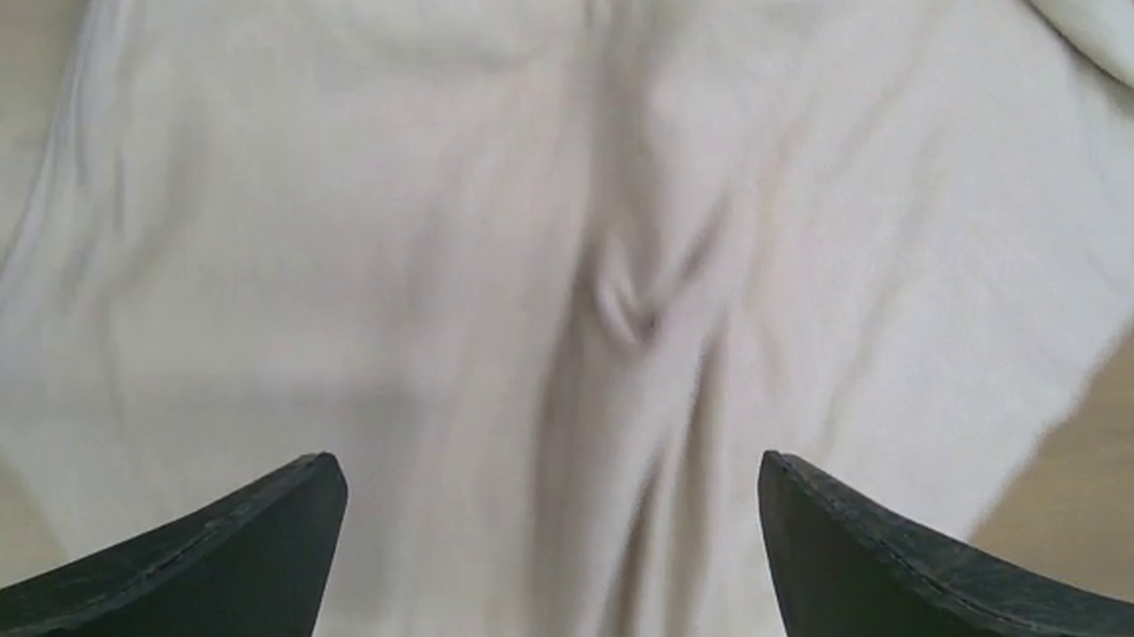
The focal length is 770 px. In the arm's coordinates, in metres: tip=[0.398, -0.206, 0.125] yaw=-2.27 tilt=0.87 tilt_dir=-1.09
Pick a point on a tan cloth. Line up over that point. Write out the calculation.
Tan cloth: pixel (542, 212)
Going straight down, the gripper lands at: (422, 405)
Offset right in the picture ≈ 0.040 m
Offset up in the picture ≈ 0.063 m
Picture right, in the arm's axes = (cos(yaw), sin(yaw)) = (cos(-2.27), sin(-2.27)) = (-0.644, -0.765)
Picture up, in the arm's axes = (-sin(yaw), cos(yaw)) = (0.765, -0.644)
Move = offset right × picture right + offset up × picture up = 0.040 × (-0.644, -0.765) + 0.063 × (0.765, -0.644) = (0.022, -0.071) m
Target = tip + move = (0.398, -0.206) + (0.022, -0.071) = (0.420, -0.277) m
Distance to move = √(0.022² + (-0.071)²) = 0.074 m
Lined up before moving (within 0.02 m)? 0.074 ≥ 0.02, so no
